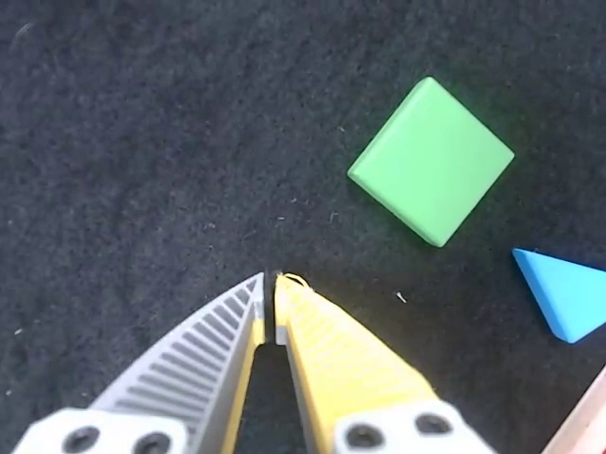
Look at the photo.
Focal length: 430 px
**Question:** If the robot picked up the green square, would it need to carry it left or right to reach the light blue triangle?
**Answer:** right

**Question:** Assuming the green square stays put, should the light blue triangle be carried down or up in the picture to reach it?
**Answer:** up

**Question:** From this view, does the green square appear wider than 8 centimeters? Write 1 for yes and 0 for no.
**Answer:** 0

